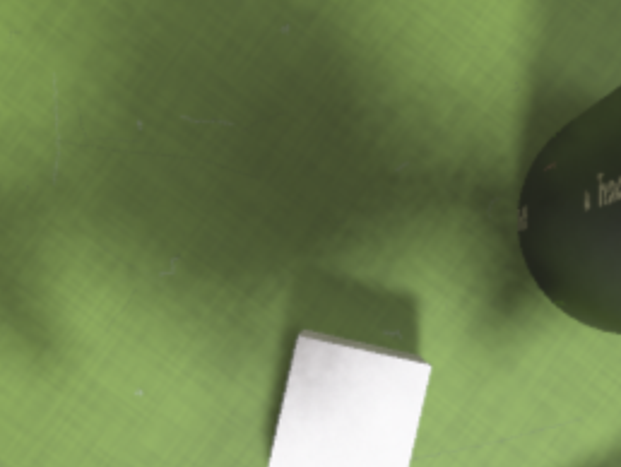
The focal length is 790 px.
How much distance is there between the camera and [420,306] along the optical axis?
229mm

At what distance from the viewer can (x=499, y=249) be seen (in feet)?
0.75

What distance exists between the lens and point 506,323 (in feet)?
0.75

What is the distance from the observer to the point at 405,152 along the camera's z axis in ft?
0.76

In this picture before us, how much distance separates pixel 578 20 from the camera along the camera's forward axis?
0.23 meters

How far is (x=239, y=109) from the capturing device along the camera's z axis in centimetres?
23.5

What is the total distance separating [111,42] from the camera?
238mm

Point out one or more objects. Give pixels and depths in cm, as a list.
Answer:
- block (345, 432): 19.8 cm

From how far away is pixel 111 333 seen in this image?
0.23 meters
